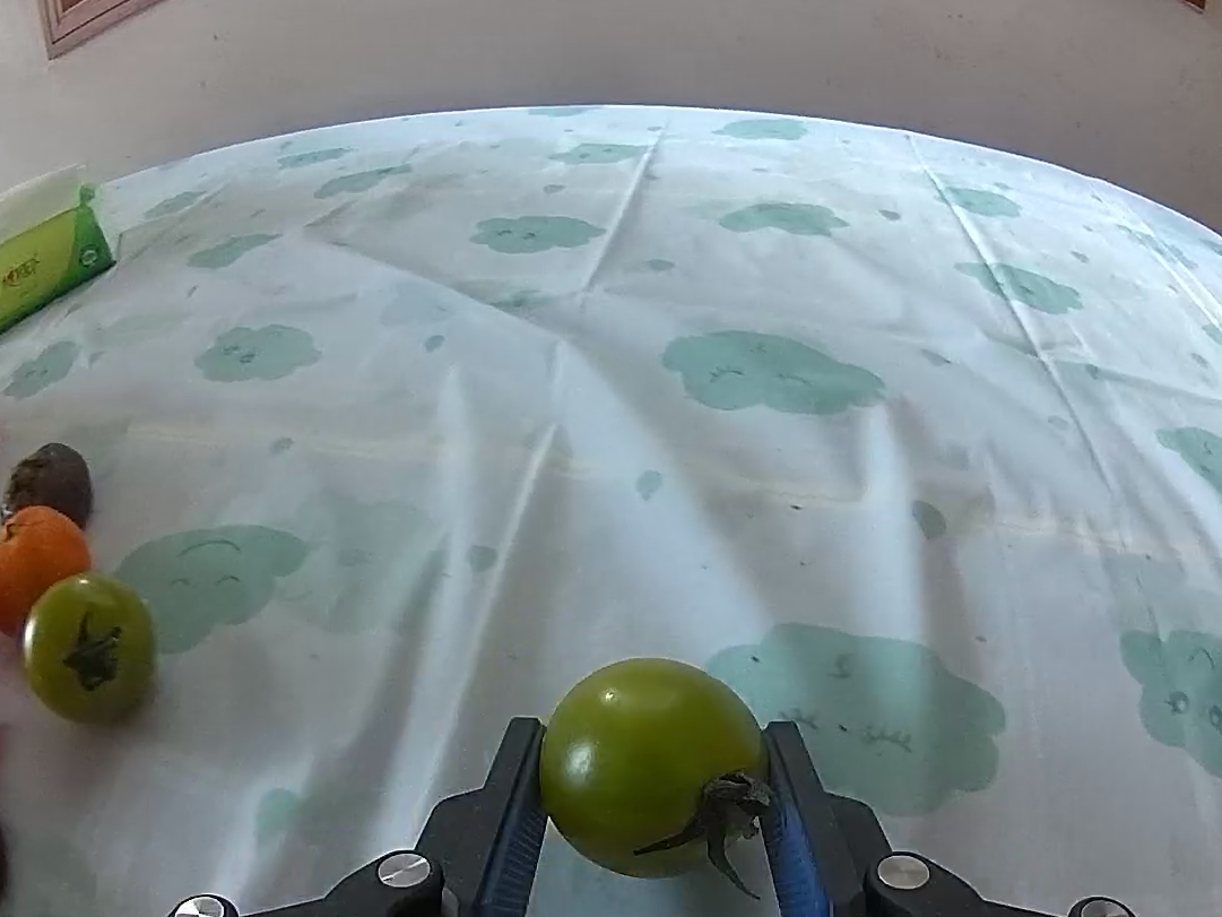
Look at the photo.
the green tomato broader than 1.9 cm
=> Yes
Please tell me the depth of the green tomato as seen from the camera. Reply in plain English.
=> The distance from the camera to the green tomato is 9.7 cm.
